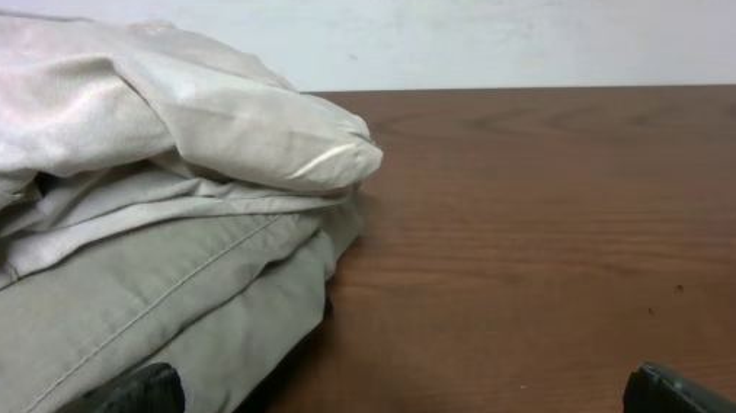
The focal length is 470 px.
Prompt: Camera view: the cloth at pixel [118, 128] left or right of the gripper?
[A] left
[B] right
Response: A

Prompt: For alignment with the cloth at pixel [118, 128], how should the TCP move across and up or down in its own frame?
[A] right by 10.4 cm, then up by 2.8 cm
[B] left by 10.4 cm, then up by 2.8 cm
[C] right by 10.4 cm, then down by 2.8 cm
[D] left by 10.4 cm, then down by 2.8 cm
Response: B

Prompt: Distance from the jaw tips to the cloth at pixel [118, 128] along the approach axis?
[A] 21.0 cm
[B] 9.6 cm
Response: B

